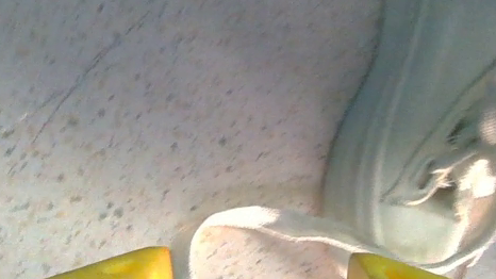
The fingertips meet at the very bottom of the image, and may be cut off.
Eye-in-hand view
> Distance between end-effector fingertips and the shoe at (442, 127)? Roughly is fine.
172 mm.
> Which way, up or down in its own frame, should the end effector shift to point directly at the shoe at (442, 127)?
Down.
